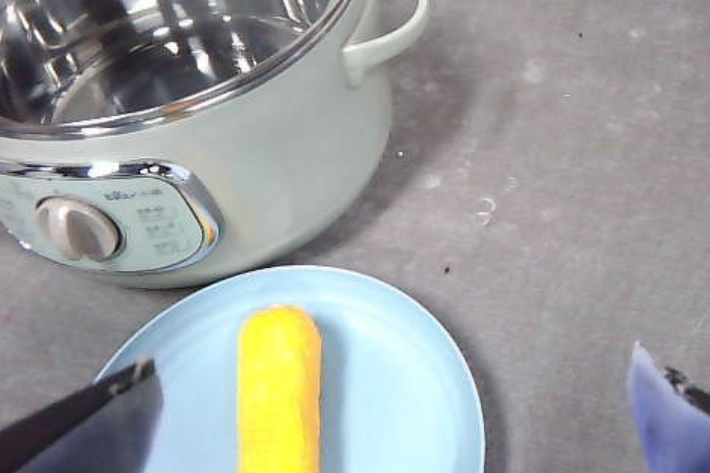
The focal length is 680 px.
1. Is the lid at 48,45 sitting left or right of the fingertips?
Left.
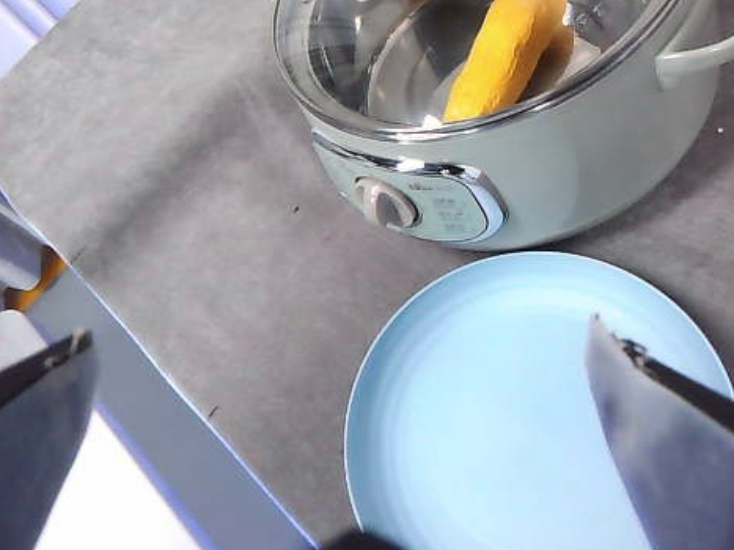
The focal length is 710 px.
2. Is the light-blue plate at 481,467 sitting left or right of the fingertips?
Right.
